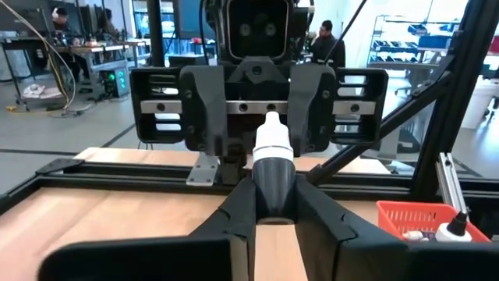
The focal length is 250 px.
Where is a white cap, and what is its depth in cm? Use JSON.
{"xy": [273, 147], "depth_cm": 9.9}
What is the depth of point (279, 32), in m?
0.186
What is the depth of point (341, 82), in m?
0.187
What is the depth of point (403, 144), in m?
1.772
